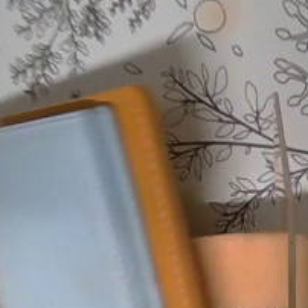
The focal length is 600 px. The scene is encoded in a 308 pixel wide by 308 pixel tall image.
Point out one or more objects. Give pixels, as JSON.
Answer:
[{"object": "thin card", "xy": [286, 220]}]

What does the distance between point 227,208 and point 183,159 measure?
1.8 cm

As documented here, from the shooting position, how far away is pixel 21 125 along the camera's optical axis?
165mm

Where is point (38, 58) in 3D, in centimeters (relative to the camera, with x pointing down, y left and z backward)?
(-2.8, 3.3, -18.9)

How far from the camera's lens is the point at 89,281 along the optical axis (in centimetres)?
15.9

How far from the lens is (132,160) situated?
14.8cm

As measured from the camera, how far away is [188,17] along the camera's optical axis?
16.0 cm

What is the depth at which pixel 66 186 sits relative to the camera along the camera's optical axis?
158 mm

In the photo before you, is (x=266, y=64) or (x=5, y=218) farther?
(x=5, y=218)

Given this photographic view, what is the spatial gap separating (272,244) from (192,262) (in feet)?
0.074

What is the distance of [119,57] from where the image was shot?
17.3 cm

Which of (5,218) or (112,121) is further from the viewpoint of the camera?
(5,218)

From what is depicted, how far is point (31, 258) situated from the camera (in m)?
0.172

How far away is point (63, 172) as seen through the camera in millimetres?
158

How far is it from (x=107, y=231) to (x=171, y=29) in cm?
5.6

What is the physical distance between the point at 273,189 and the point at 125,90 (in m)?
0.045

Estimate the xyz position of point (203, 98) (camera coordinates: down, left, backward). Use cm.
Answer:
(-1.5, -1.4, -16.1)
